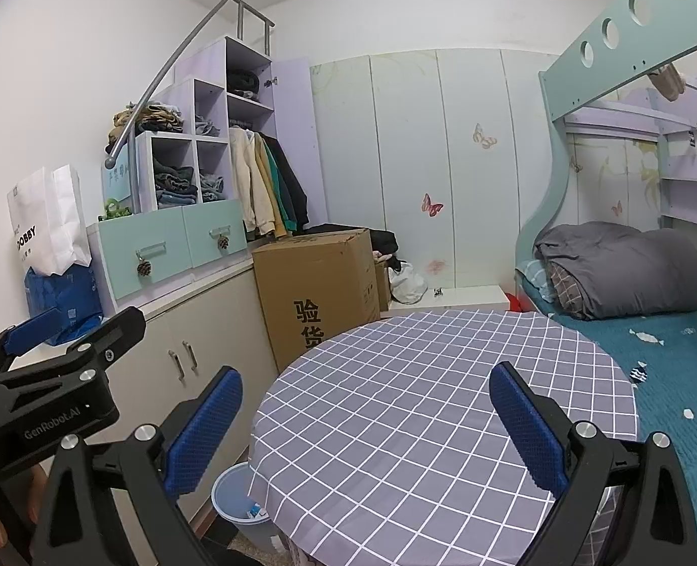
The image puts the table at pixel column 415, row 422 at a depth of 355mm.
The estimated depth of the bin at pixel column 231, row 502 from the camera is 763mm.
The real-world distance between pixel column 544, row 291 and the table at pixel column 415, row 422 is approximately 1307mm.
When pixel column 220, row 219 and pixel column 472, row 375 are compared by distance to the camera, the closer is pixel column 472, row 375.
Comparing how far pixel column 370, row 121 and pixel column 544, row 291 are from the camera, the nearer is pixel column 544, row 291.
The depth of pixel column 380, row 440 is 334mm.
